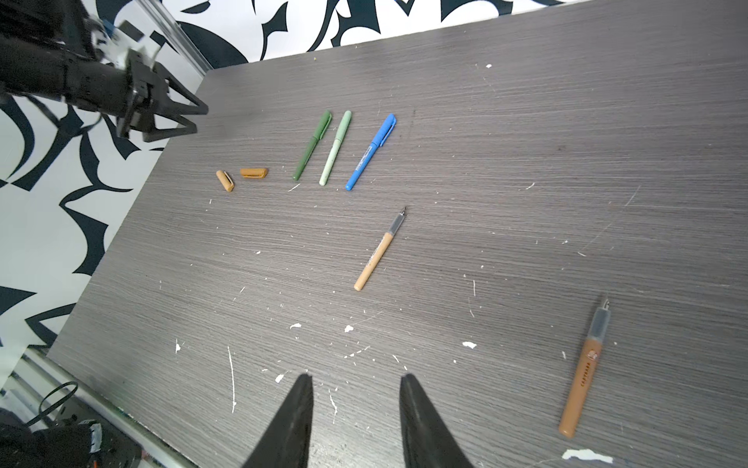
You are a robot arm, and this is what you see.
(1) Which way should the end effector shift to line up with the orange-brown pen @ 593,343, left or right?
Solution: Right, no doubt.
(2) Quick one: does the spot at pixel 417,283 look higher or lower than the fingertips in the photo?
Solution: In the photo, the spot at pixel 417,283 appears higher than the fingertips.
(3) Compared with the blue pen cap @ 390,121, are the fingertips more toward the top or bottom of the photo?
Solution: The fingertips are nearer the bottom of the photo than the blue pen cap @ 390,121.
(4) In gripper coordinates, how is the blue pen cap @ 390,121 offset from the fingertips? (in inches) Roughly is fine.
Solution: Shift 2 inches right, 2 inches up and 15 inches forward.
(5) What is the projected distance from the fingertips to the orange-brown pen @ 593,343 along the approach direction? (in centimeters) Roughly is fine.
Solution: Approximately 11 centimeters.
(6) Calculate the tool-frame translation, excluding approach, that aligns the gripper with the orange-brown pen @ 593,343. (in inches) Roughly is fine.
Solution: Move 8 inches right and 4 inches down.
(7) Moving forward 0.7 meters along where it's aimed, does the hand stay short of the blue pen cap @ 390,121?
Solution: no
